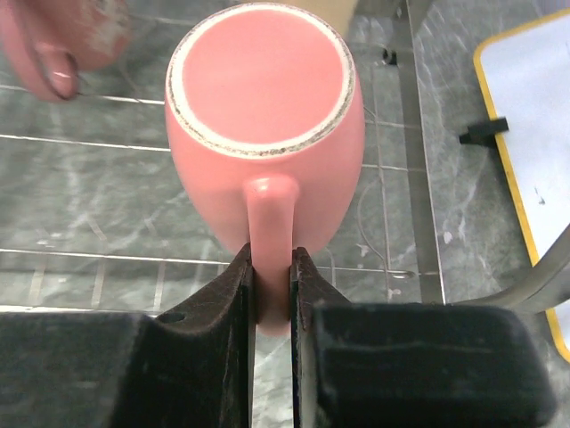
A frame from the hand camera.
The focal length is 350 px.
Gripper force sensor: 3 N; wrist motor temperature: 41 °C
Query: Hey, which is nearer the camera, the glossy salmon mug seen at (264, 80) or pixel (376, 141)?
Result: It looks like the glossy salmon mug seen at (264, 80) is nearer.
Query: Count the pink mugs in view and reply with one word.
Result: Two
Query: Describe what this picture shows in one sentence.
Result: A dark gripper is at the handle of an upside-down pink mug over a metal wire rack, with another pink mug and a pale yellow object behind it and a white, yellow-edged item off to the right.
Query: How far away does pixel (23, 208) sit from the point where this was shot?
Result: Somewhere near 280 millimetres.
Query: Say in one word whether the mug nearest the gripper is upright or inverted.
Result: Inverted
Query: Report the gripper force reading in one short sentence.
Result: The gripper force reading is 3 N.
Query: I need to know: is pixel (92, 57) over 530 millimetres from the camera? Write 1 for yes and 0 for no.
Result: 0
